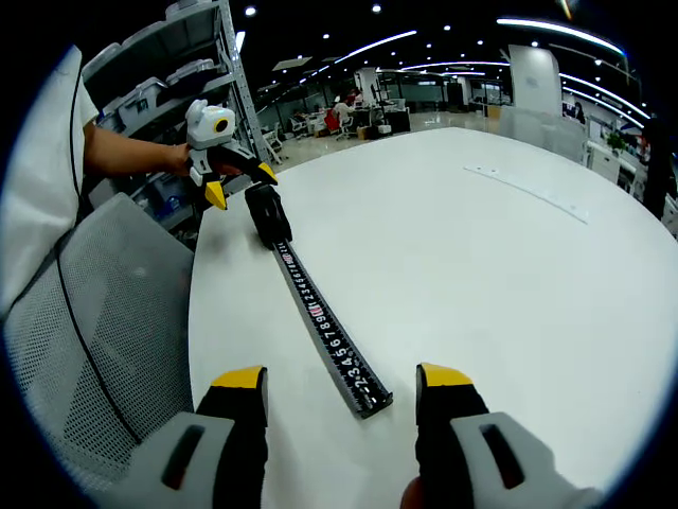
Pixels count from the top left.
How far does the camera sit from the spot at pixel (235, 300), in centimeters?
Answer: Estimated at 24.5 cm.
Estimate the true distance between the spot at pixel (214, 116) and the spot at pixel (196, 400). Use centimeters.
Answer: Best guess: 37.7 cm.
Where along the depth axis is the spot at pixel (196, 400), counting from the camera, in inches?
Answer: The camera is 5.8 in from the spot at pixel (196, 400).
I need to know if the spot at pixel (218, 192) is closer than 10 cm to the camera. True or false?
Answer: false
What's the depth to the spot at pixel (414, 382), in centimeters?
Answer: The camera is 14.0 cm from the spot at pixel (414, 382).
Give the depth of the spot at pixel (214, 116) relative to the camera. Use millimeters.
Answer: Maybe 252 mm.
